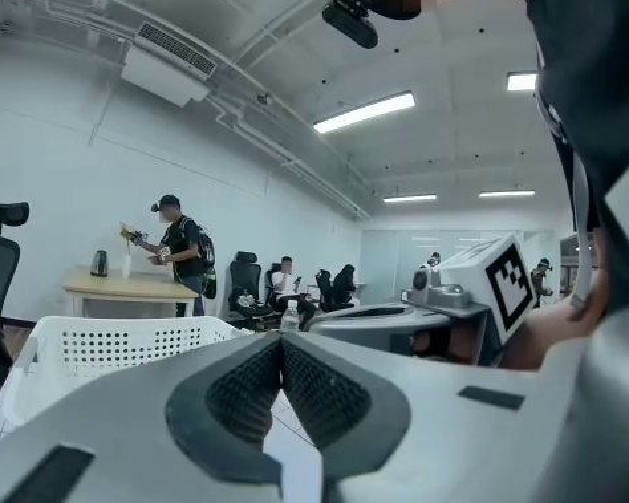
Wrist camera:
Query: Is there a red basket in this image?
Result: no
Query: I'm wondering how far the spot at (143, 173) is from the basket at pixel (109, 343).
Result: ~7.7 ft
